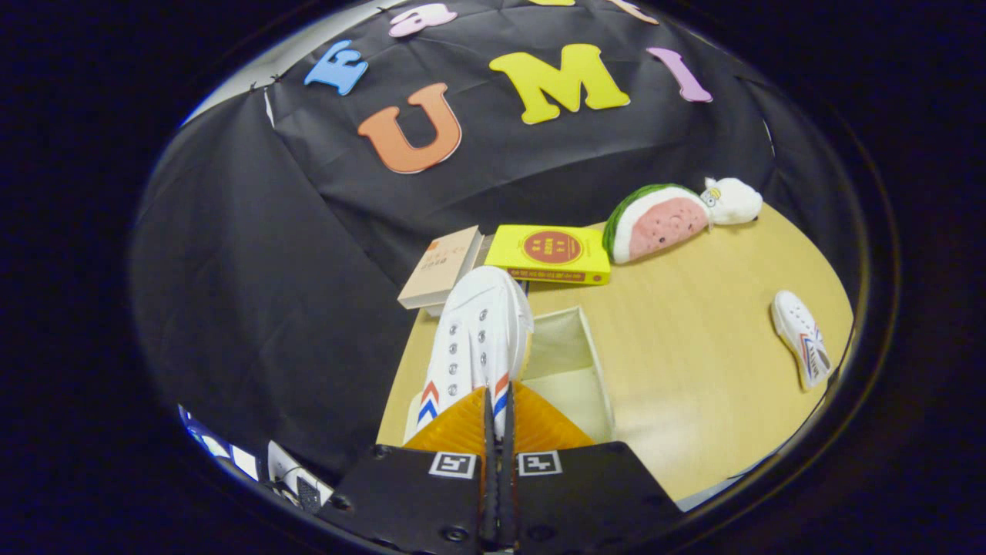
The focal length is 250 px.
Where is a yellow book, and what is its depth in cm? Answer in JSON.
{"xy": [550, 253], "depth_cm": 51.5}
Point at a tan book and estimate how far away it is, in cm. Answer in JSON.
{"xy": [440, 271], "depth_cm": 55.1}
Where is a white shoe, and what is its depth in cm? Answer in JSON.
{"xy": [479, 340], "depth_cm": 15.9}
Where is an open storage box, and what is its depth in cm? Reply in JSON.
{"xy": [575, 361], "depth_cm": 33.5}
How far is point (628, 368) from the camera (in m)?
0.341
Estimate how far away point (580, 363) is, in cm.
33.7
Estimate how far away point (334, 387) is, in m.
0.652
